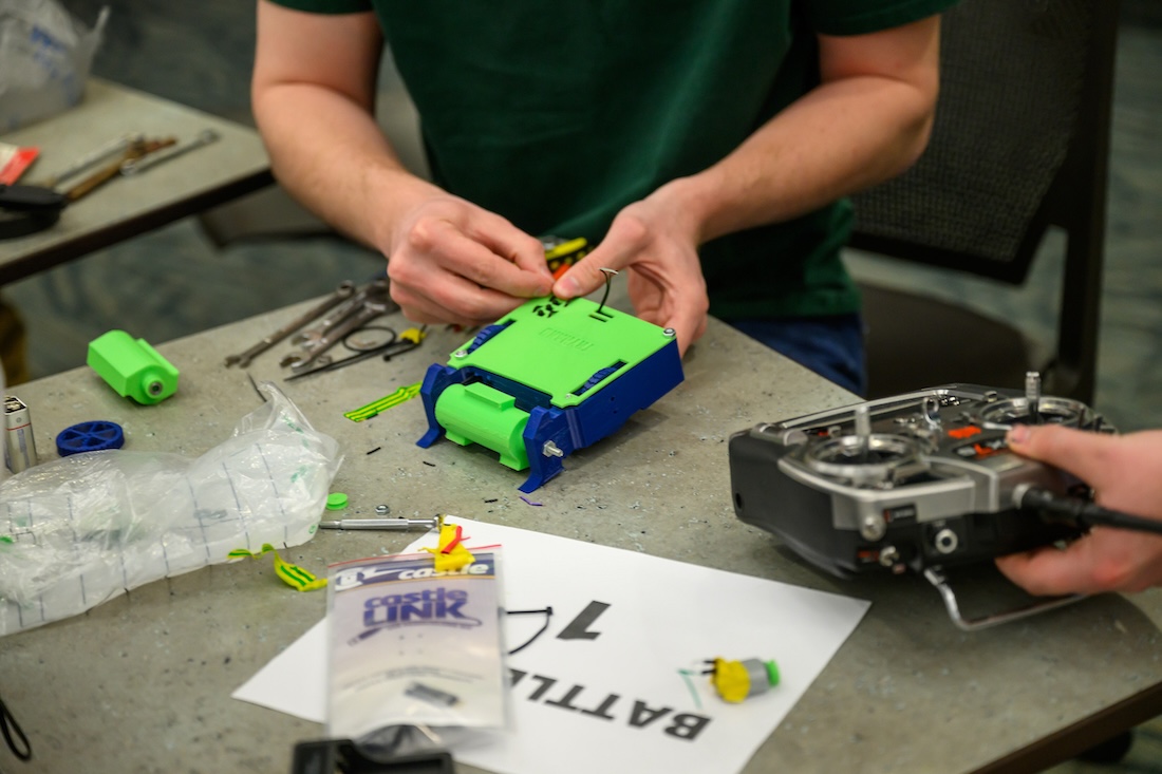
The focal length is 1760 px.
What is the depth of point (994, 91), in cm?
138.2
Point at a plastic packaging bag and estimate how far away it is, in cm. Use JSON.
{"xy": [415, 648], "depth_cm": 86.4}
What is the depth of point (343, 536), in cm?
97.5
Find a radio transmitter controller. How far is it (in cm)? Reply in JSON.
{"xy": [907, 480], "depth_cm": 86.9}
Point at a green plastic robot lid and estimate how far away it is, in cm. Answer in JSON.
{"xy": [565, 347], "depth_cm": 105.4}
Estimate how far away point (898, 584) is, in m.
0.921
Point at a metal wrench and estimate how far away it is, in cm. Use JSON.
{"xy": [293, 325], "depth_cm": 118.9}
